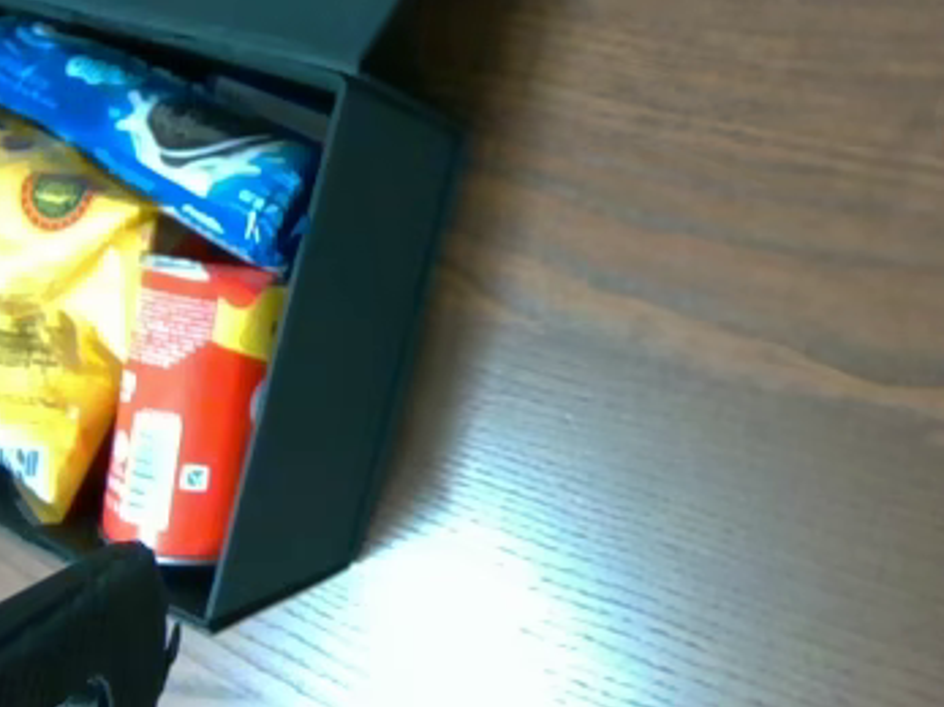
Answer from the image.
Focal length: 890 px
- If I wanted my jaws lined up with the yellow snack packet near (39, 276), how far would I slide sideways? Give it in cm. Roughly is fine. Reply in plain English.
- The lateral move that lines the hand up with the yellow snack packet near (39, 276) is 19 cm to the left.
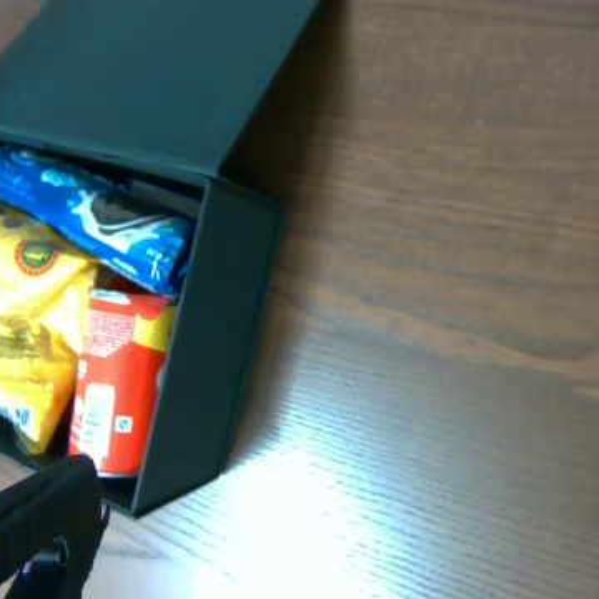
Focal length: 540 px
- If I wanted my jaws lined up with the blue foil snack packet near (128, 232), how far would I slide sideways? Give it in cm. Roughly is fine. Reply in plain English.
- The lateral move that lines the hand up with the blue foil snack packet near (128, 232) is 12 cm to the left.
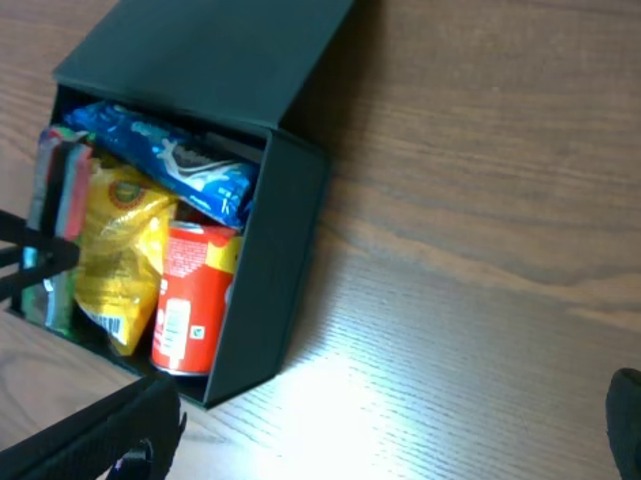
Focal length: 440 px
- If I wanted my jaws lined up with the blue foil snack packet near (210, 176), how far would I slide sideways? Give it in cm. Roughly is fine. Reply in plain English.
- The lateral move that lines the hand up with the blue foil snack packet near (210, 176) is 11 cm to the left.
